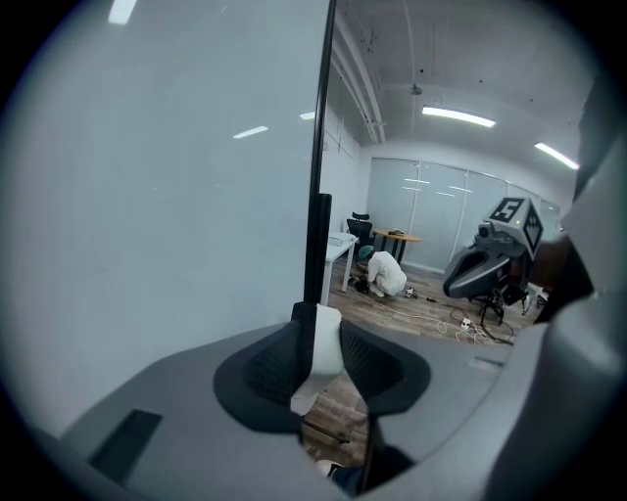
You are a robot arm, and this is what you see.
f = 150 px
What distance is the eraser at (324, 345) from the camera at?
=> approximately 0.3 feet
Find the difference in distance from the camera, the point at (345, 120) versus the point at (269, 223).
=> approximately 6.6 feet
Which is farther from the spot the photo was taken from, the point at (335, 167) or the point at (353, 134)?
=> the point at (353, 134)
